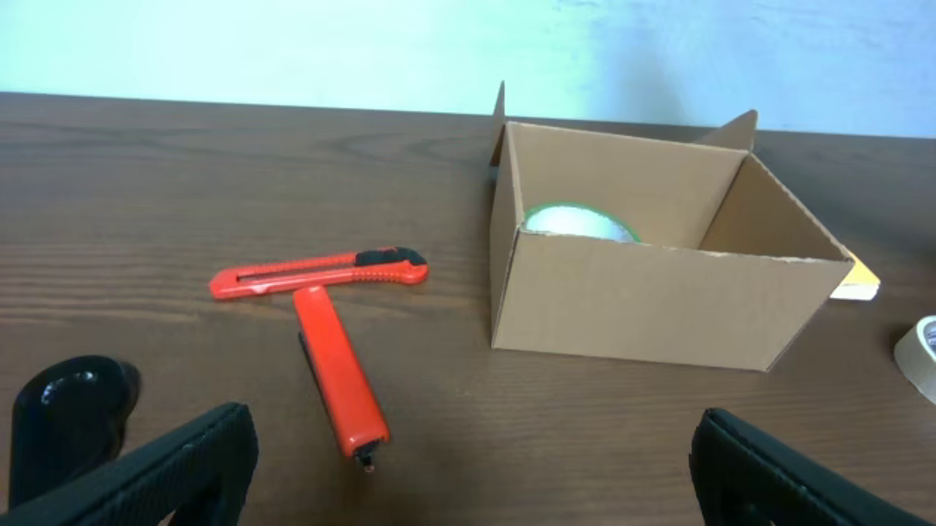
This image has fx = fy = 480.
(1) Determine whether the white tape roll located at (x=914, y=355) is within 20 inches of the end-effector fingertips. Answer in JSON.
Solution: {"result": true}
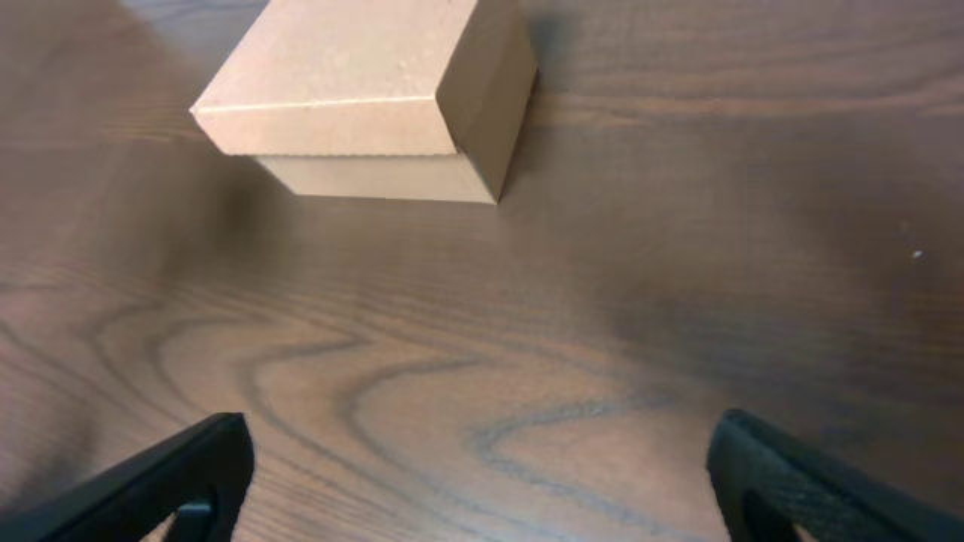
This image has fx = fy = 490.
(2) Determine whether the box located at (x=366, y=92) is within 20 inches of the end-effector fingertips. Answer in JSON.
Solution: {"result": true}
